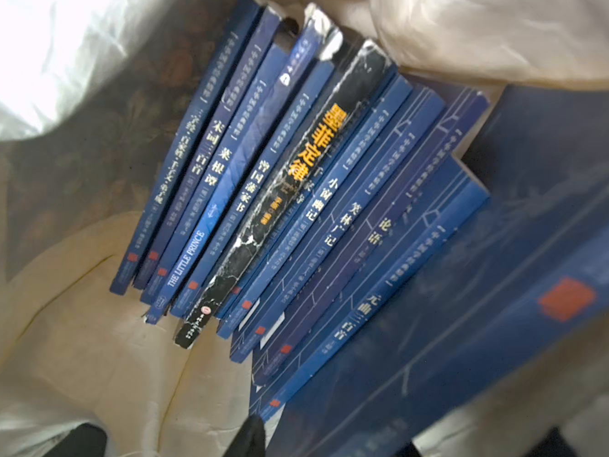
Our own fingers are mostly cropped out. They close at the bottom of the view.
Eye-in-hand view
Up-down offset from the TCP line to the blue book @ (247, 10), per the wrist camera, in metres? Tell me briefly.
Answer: Roughly 0.117 meters up.
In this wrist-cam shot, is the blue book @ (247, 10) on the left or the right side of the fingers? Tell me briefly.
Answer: I'd say left.
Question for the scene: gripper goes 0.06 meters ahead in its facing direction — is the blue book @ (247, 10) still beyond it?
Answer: yes
